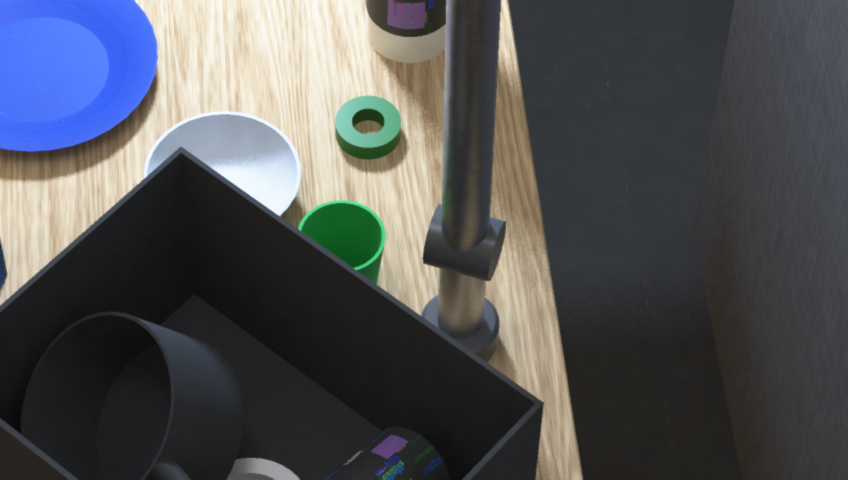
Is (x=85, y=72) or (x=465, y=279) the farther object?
(x=85, y=72)

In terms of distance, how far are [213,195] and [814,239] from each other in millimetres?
808

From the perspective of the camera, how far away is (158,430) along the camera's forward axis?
2.234m

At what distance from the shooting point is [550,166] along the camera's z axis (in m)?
3.554

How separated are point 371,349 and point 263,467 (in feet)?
0.461

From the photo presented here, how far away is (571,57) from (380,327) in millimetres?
1541

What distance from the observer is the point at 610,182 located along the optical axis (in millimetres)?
3540

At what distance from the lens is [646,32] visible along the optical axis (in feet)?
12.128

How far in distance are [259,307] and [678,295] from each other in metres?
1.214

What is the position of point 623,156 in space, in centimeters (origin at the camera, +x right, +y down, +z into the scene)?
(27.6, -11.6, 356.6)

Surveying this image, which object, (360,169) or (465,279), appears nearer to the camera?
(465,279)

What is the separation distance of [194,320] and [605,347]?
1.100m

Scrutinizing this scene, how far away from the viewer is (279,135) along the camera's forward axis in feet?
8.076

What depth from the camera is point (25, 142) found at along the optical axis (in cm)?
247.9

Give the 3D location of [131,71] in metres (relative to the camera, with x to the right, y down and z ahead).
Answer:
(-0.288, -0.166, 2.539)

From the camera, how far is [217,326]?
2379 millimetres

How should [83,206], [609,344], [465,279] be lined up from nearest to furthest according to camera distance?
[465,279], [83,206], [609,344]

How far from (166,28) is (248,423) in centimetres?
47.5

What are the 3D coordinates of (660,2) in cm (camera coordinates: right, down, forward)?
(34.2, -34.4, 373.0)

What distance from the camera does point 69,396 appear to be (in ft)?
7.364

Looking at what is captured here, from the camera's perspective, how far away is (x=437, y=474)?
7.213 feet

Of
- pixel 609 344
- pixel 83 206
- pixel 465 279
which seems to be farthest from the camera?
pixel 609 344
